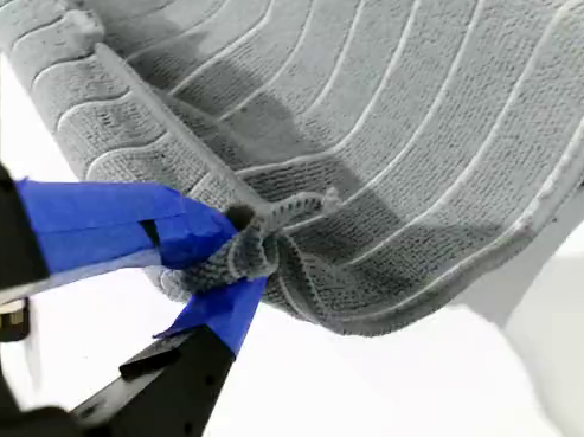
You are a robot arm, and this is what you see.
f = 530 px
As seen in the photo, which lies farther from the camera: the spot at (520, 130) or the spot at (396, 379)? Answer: the spot at (396, 379)
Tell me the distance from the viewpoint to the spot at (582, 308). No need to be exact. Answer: 176mm
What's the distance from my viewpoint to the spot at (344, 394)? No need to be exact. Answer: 274mm
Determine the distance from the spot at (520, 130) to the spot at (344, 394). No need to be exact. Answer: 169mm
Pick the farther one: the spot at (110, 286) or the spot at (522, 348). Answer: the spot at (110, 286)
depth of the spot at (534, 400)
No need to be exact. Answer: 195mm
